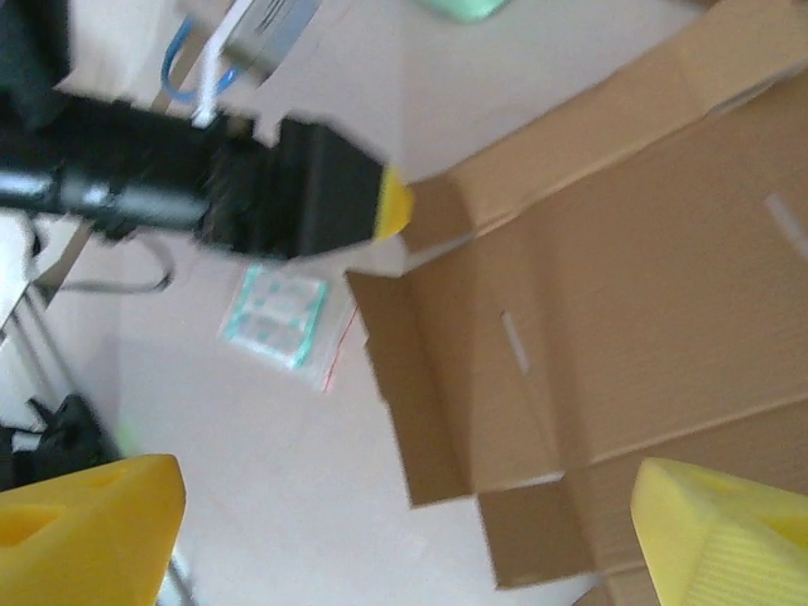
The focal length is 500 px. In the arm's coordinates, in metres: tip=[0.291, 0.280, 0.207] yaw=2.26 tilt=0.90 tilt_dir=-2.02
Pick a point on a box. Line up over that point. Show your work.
Box: at (615, 322)
Spot straight below the gripper: (584, 473)
Gap right in the picture ≈ 0.025 m
Gap up in the picture ≈ 0.078 m
Picture right, in the arm's axes = (cos(yaw), sin(yaw)) = (cos(2.26), sin(2.26)) = (-0.636, 0.772)
Picture up, in the arm's axes = (-sin(yaw), cos(yaw)) = (-0.772, -0.636)
Move = gap right × picture right + gap up × picture up = 0.025 × (-0.636, 0.772) + 0.078 × (-0.772, -0.636) = (-0.076, -0.030) m
Target = tip + move = (0.291, 0.280) + (-0.076, -0.030) = (0.215, 0.250) m
Length of the move = √((-0.076)² + (-0.030)²) = 0.082 m
Lined up to begin with (within 0.02 m)? 0.082 ≥ 0.02, so no
